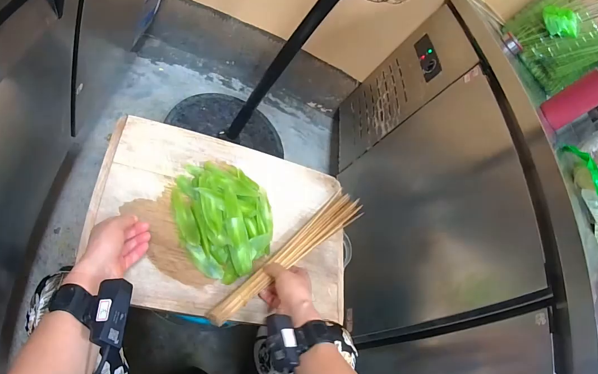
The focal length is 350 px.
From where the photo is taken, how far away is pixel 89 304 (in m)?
0.284

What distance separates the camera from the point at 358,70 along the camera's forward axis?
129.5cm

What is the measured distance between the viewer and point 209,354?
789 millimetres

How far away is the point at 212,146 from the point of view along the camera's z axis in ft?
2.130

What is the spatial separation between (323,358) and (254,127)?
939 millimetres

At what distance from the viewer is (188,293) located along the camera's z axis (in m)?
0.498

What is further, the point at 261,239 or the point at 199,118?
the point at 199,118

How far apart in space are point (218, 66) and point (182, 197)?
0.864m

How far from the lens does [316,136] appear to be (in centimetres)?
145.7

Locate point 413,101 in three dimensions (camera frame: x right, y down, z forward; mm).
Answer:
(338, -263, 970)

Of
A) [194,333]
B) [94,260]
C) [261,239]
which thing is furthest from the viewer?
[194,333]

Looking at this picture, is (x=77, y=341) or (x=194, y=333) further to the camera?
(x=194, y=333)

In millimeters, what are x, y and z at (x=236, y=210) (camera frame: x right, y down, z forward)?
(-104, 38, 571)

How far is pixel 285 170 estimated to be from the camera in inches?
28.65

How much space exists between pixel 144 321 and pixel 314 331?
20.46 inches

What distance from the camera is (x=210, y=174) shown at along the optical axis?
59.5 cm

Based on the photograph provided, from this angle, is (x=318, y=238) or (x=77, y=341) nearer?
(x=77, y=341)

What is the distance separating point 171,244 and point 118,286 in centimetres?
22.9

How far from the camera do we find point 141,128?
586 mm

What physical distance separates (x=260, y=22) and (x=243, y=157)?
0.683 metres

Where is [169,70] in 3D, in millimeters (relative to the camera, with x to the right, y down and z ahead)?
(-466, -445, 1165)

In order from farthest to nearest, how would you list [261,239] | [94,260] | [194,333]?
[194,333] > [261,239] > [94,260]

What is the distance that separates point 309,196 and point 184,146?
0.276 m
